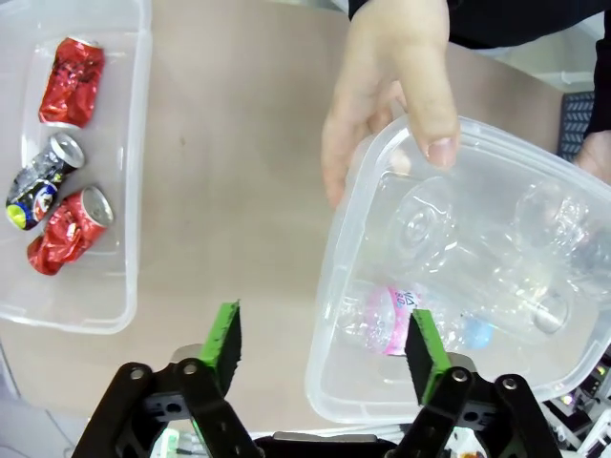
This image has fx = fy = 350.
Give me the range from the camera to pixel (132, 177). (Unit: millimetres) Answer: 355 mm
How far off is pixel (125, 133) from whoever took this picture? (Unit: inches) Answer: 13.4 in
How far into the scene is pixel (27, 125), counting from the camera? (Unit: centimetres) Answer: 30.9 cm
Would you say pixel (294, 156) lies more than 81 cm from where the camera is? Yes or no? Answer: No
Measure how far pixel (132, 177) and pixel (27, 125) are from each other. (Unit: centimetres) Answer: 16.6 cm
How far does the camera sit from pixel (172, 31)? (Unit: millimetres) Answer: 318 mm
